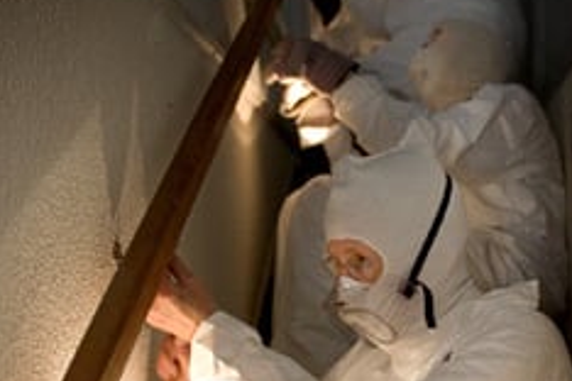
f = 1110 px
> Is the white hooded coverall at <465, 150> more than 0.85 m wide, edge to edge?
no
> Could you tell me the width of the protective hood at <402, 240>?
0.21 m
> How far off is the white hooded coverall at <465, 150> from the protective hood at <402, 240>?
0.58 m
